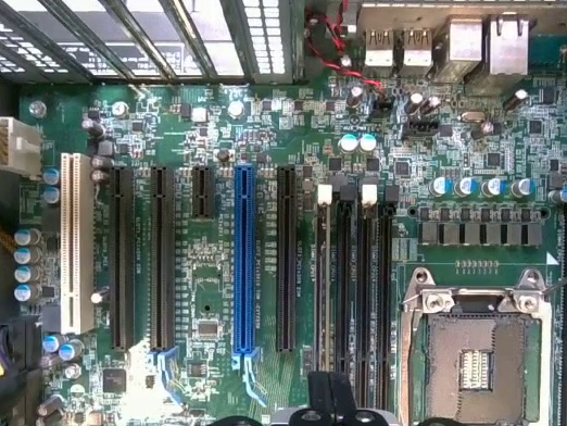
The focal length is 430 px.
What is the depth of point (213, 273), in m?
0.22
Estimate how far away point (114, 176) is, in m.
0.20
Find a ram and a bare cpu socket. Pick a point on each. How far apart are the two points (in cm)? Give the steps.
Ram: pixel (324, 282), depth ≈ 21.4 cm
Bare cpu socket: pixel (476, 359), depth ≈ 21.3 cm
Gap in the image plane ≈ 8.6 cm
Depth gap = 21.4 - 21.3 = 0.1 cm
Straight-line distance = √(gap in the image plane² + depth gap²) = √(8.6² + 0.1²) = 8.6 cm
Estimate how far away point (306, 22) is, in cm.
18.5
